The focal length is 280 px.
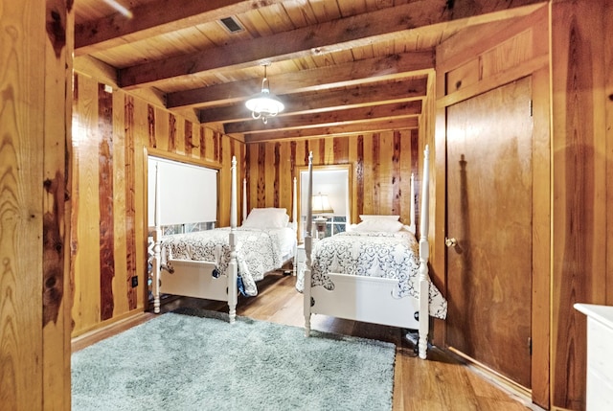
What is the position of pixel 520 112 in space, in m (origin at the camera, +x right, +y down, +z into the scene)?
(1.32, -0.57, 1.72)

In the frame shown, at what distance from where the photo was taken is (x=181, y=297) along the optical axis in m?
3.51

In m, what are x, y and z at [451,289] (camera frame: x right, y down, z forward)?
(1.12, 0.65, 2.14)

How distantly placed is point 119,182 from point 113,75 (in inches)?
41.1

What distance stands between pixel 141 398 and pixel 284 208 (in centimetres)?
348

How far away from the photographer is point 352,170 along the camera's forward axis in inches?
179

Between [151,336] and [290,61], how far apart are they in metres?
2.76

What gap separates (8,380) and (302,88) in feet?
9.21

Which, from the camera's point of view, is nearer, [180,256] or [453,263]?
[453,263]

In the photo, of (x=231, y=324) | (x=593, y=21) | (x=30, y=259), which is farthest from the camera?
(x=231, y=324)

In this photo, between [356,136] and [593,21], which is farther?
[356,136]

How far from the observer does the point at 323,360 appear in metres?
2.04

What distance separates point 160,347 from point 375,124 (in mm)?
3814

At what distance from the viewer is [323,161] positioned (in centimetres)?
473

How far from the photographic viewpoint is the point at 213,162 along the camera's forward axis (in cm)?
419

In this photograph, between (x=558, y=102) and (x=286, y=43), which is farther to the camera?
(x=286, y=43)

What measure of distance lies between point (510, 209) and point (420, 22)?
53.0 inches

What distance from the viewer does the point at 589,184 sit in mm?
1451

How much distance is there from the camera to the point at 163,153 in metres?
3.30

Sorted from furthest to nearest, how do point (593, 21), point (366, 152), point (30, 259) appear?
1. point (366, 152)
2. point (593, 21)
3. point (30, 259)

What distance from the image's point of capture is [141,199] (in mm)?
3053

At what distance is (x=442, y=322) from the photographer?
2.22 metres

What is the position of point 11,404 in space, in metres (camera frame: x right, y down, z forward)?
(-0.59, 0.40, 0.56)
